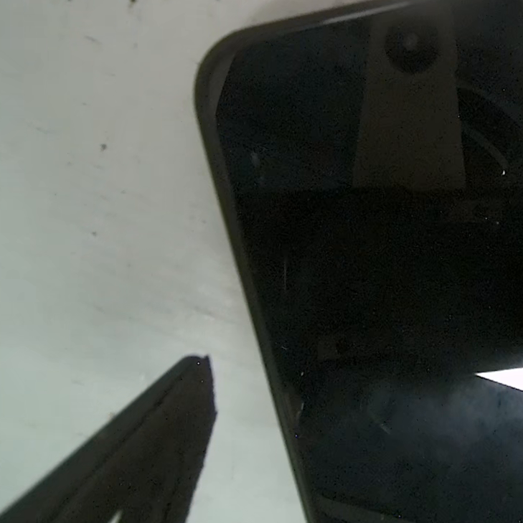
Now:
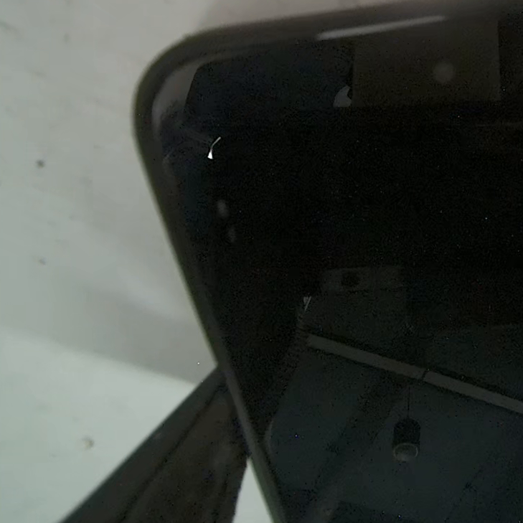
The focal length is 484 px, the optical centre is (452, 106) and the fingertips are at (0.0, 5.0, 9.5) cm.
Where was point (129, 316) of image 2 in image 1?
[158, 285]
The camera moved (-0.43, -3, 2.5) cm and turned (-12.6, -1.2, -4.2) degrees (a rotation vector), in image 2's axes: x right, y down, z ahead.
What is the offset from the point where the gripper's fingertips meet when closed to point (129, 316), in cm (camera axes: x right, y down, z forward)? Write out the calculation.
Same point in image 1: (158, 285)
Lens distortion: small
Without the rotation = (158, 285) rotated by (12.6, 1.2, 4.2) degrees = (178, 150)
Shift in y = 150 - 316 = -166 px
Pixels from centre = 150 - 106 = 44 px
Depth = (focal length × move down - pixels from centre × move ahead) / shift = (484 × (-3) - 44 × 2.5) / (-166) = (-1452 - 110) / (-166) = -1562 / (-166) = 9.4 cm
Right of the camera ≈ -6.3 cm
Down from the camera ≈ 3.8 cm
From the fingertips = (right, down, depth) - fingertips = (-6.3, 3.8, 9.4) - (0.0, 5.0, 9.5) = (-6.3, -1.2, -0.1) cm
Would closing now pinch that exact spot? no
